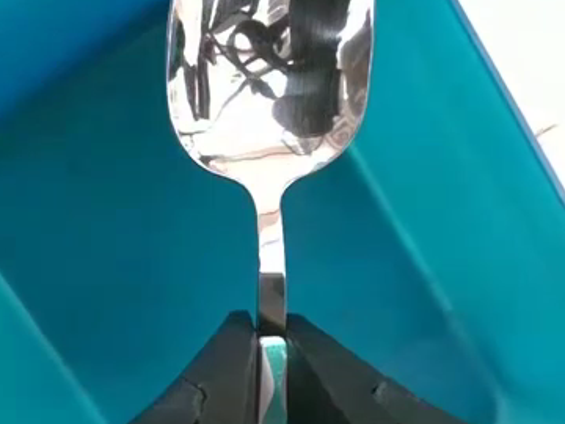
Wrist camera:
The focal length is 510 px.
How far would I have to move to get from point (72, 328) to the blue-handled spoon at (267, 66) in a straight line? Estimated: 9.7 centimetres.
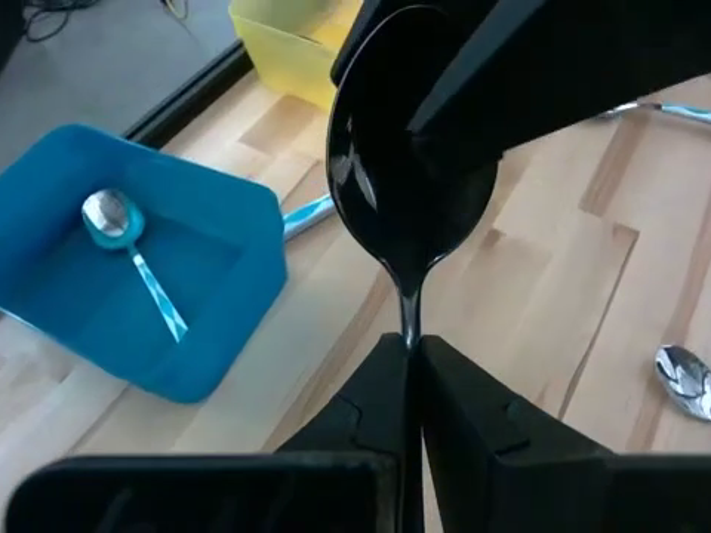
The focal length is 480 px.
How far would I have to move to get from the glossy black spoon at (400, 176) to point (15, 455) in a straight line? Estimated: 29.3 centimetres.
